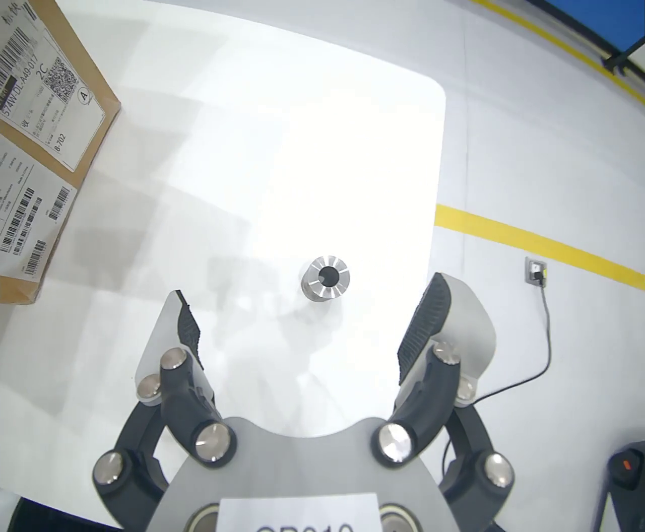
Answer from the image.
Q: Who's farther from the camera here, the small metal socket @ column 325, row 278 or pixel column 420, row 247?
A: Pixel column 420, row 247, it's more distant.
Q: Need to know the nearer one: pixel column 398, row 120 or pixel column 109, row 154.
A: Pixel column 109, row 154, I think.
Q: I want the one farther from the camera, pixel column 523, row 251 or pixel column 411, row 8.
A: Pixel column 411, row 8.
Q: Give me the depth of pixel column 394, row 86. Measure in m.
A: About 0.320m.
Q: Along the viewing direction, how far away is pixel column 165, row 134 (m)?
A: I'd say 0.263m.
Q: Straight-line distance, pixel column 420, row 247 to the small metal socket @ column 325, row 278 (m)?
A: ~0.130m
